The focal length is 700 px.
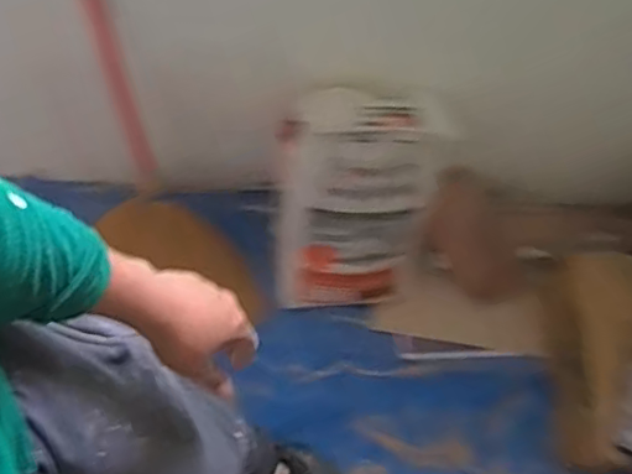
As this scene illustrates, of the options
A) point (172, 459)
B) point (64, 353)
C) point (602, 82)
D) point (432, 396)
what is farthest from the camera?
point (432, 396)

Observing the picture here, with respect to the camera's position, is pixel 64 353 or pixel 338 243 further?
pixel 338 243

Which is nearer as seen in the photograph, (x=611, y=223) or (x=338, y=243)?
(x=338, y=243)

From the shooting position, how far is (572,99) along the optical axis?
119.2 cm

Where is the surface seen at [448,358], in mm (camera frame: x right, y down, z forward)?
(265, 244, 1439)

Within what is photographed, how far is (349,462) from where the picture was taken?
1.383 m

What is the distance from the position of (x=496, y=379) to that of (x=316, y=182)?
1.854 ft

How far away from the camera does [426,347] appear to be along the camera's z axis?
1.443 meters

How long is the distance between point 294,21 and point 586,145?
59.9cm

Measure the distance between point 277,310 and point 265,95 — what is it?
454 mm

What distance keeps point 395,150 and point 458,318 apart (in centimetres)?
46.1

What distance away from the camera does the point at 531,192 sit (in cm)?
148.1

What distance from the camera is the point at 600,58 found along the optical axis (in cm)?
112.0

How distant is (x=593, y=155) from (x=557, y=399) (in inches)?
18.53

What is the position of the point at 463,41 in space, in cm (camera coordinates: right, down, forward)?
(22.9, -30.6, 110.9)

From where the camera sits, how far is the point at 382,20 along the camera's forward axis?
1.078 m

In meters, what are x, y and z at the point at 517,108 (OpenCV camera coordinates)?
(0.338, -0.217, 1.203)

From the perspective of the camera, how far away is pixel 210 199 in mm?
1511

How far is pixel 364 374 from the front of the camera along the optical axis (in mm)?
1431

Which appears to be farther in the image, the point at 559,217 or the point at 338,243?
the point at 559,217

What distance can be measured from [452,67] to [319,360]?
633mm

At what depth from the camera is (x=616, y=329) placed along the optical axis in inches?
48.94

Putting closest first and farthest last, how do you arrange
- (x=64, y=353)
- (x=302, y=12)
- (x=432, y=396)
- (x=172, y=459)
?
(x=64, y=353)
(x=172, y=459)
(x=302, y=12)
(x=432, y=396)
